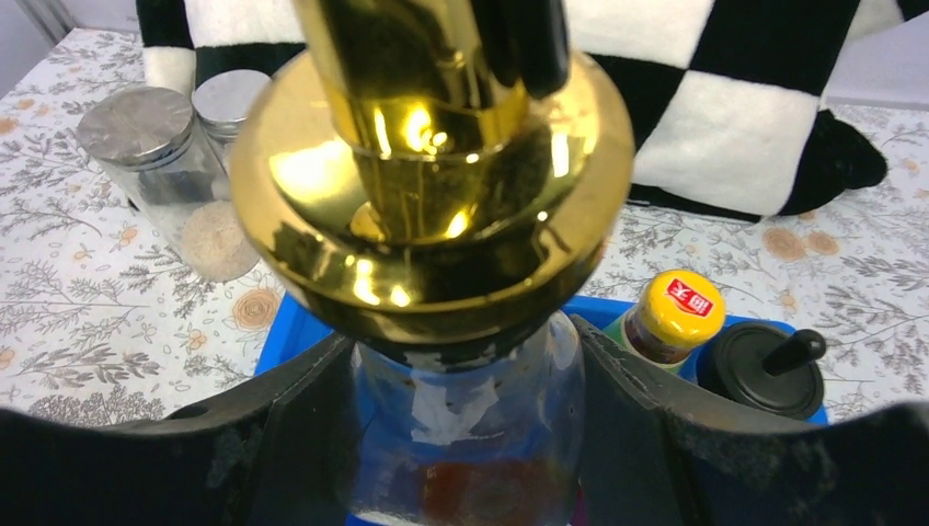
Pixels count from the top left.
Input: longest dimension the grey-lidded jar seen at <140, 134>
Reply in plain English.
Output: Roughly 16.0 cm at its longest.
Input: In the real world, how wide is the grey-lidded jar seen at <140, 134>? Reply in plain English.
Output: Probably around 6.7 cm.
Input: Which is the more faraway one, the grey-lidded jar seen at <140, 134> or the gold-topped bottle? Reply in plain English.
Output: The grey-lidded jar is more distant.
